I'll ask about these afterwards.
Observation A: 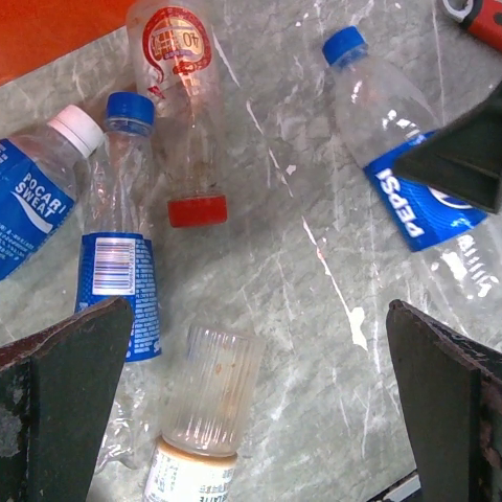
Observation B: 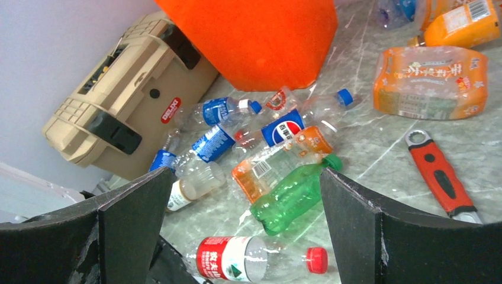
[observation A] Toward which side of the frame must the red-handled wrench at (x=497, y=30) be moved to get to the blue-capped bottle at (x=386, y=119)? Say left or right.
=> left
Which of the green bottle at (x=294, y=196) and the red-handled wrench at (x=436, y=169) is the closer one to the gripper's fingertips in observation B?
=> the green bottle
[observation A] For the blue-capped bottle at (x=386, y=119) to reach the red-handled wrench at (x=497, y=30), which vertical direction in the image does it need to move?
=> up
